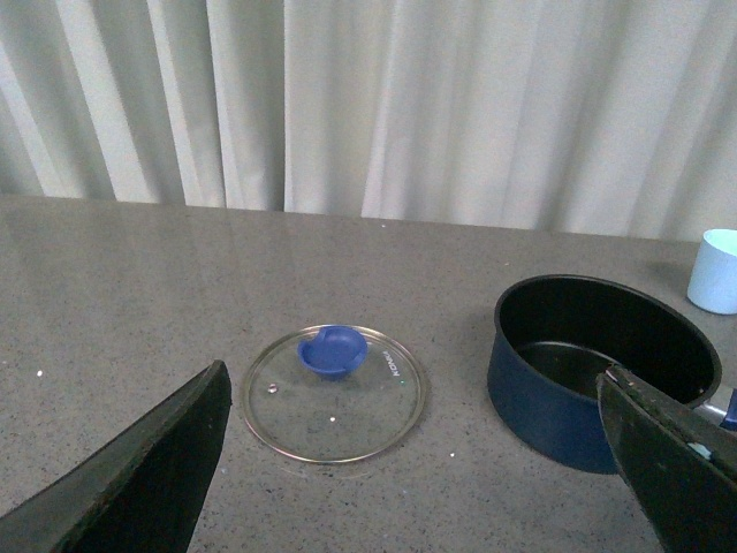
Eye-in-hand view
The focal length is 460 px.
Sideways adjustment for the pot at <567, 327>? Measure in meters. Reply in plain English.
To line the gripper up with the pot at <567, 327>, it needs to move 0.195 meters right.
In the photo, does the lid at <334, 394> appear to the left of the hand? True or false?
True
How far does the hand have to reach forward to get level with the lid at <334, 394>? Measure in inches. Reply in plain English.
Projected onto the approach axis, the distance from the fingertips to the lid at <334, 394> comes to 9.3 inches.
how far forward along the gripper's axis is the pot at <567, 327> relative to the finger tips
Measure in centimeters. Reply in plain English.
The forward distance from the fingertips along the gripper's axis to the pot at <567, 327> is 30.5 centimeters.
